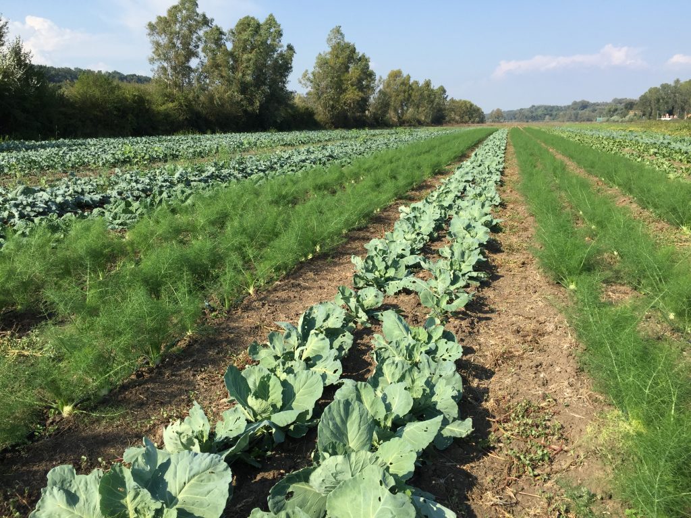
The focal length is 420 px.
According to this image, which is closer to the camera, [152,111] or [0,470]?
[0,470]

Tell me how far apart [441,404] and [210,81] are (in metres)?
51.1

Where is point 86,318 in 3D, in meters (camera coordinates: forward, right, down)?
(3.89, -2.42, 0.55)

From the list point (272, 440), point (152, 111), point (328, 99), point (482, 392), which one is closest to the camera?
point (272, 440)

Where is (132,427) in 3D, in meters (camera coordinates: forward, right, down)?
(2.90, -1.49, 1.18)

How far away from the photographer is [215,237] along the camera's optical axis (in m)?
6.61

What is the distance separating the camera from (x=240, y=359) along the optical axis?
3777mm

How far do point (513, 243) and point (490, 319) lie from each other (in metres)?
3.18

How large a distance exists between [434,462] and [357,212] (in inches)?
233

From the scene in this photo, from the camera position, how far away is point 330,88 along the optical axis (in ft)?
205

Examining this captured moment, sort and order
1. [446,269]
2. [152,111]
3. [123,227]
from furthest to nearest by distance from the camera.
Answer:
[152,111] → [123,227] → [446,269]

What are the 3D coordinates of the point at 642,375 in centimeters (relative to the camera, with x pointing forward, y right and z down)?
(276, 197, 77)

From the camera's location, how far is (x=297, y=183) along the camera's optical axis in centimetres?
1087

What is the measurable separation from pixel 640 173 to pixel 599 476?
11.7 metres

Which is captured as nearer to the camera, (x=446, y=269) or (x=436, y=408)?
(x=436, y=408)

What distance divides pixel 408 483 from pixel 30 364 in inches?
124

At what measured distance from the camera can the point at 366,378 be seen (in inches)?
139

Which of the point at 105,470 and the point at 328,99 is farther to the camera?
the point at 328,99

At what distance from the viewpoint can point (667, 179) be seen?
11.2m

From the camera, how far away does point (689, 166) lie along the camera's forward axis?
15.9 meters

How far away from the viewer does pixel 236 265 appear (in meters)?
5.50

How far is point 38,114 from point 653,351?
122ft

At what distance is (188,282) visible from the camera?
4.77 m
